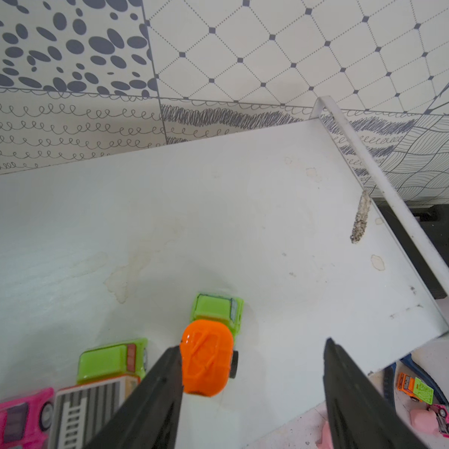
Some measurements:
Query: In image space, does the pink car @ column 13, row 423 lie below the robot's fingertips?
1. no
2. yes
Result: 2
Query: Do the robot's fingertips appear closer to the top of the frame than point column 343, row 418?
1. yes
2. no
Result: 1
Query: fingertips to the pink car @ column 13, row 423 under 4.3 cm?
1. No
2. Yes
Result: 1
